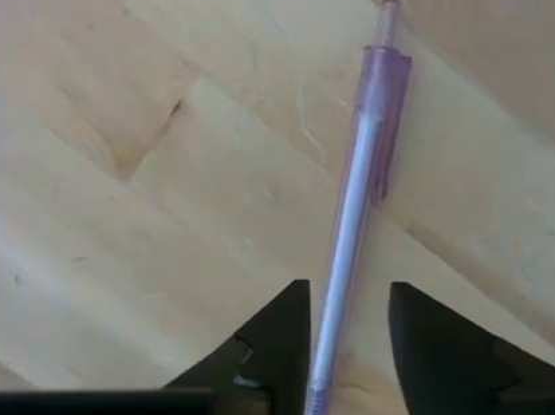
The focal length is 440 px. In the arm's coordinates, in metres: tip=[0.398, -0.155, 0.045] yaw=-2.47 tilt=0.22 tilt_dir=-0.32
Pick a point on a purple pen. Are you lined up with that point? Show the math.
Purple pen: at (385, 67)
Where the gripper would land: (355, 261)
Offset right in the picture ≈ 0.010 m
Offset up in the picture ≈ 0.062 m
Picture right, in the arm's axes = (cos(yaw), sin(yaw)) = (cos(-2.47), sin(-2.47)) = (-0.783, -0.622)
Picture up, in the arm's axes = (-sin(yaw), cos(yaw)) = (0.622, -0.783)
Move = offset right × picture right + offset up × picture up = 0.010 × (-0.783, -0.622) + 0.062 × (0.622, -0.783) = (0.031, -0.055) m
Target = tip + move = (0.398, -0.155) + (0.031, -0.055) = (0.429, -0.210) m
Distance to move = √(0.031² + (-0.055)²) = 0.063 m
Lined up (within 0.02 m)? 0.063 ≥ 0.02, so no
